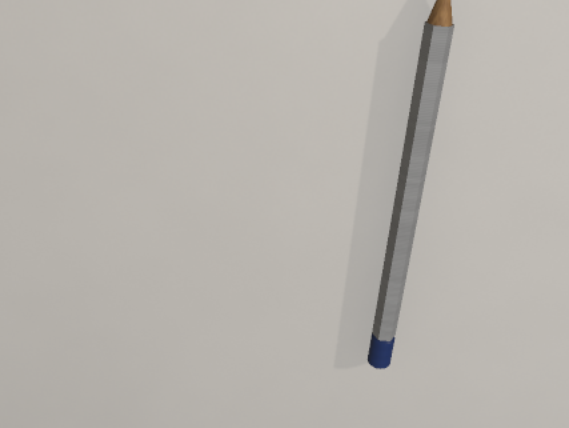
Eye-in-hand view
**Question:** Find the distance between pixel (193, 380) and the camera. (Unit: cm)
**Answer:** approx. 22.8 centimetres

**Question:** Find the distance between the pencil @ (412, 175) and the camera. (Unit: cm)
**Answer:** approx. 17.6 centimetres

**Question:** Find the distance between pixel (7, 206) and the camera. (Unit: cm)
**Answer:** approx. 20.0 centimetres

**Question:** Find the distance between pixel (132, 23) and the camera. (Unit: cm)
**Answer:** approx. 16.9 centimetres

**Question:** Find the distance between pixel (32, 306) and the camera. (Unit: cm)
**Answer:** approx. 21.8 centimetres

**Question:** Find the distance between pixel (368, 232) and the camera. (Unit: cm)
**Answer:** approx. 19.4 centimetres

